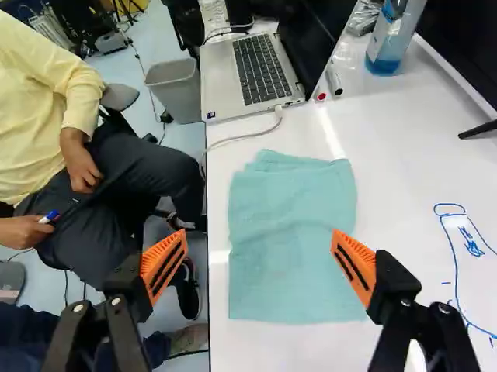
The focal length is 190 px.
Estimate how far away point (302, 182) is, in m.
0.29
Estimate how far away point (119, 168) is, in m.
0.57
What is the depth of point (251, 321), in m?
0.23
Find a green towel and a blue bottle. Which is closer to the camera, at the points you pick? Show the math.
Green towel: pixel (289, 201), depth ≈ 27.5 cm
Blue bottle: pixel (399, 15), depth ≈ 31.5 cm
Comparison: 27.5 < 31.5
Closer: green towel
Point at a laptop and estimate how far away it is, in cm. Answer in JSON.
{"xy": [256, 73], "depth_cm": 44.5}
